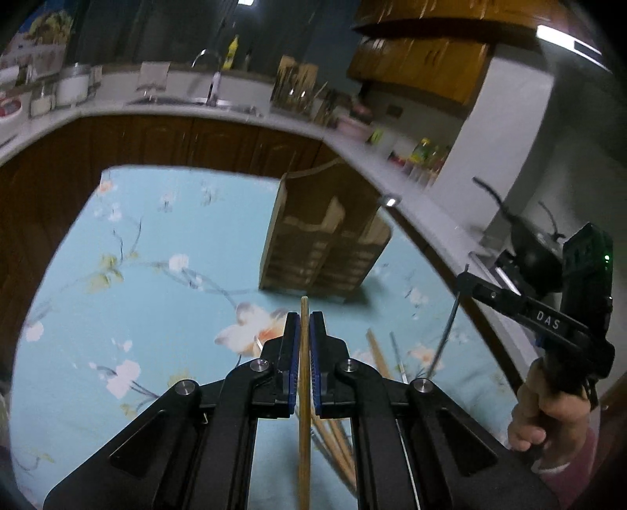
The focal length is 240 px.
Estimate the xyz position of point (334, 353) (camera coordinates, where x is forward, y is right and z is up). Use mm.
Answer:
(87, 13, -37)

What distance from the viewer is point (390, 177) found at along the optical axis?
940 millimetres

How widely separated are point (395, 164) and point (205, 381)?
1437 mm

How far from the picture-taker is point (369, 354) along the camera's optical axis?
0.301m

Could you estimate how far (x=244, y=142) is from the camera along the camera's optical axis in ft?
3.791

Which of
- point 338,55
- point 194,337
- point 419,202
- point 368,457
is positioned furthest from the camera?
point 338,55

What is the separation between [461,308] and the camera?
45.9 centimetres

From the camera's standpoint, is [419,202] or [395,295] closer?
[395,295]

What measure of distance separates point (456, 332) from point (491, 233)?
0.579 metres

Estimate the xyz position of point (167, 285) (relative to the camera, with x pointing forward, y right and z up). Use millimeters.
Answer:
(280, -175, -36)

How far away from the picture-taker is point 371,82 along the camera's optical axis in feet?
4.592

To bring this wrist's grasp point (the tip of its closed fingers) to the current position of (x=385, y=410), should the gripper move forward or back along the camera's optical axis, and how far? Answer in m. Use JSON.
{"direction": "back", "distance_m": 0.074}

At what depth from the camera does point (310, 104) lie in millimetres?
1438

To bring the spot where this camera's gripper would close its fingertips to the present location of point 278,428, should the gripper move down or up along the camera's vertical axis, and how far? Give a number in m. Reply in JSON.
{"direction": "down", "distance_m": 0.134}

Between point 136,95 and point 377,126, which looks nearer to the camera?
point 136,95

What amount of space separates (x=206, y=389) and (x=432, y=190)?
1112mm

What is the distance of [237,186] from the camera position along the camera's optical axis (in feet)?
1.767

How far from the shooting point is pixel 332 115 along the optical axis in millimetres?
1522

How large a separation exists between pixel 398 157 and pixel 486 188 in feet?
2.777

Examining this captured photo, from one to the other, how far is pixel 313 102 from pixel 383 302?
63.98 inches

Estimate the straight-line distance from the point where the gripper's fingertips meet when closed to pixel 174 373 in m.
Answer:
0.170

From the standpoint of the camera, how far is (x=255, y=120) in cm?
108.8

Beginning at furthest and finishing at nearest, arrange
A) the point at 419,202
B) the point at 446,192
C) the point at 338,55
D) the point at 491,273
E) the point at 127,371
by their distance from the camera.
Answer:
1. the point at 338,55
2. the point at 446,192
3. the point at 419,202
4. the point at 491,273
5. the point at 127,371

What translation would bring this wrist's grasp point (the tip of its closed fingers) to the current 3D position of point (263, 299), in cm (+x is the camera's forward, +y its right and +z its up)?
(18.8, -5.1, -2.2)

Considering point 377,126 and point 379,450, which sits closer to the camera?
point 379,450

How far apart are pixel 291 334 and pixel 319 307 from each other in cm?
24.4

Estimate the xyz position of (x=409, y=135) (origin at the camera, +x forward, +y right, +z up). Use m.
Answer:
(1.317, 0.699, 0.789)
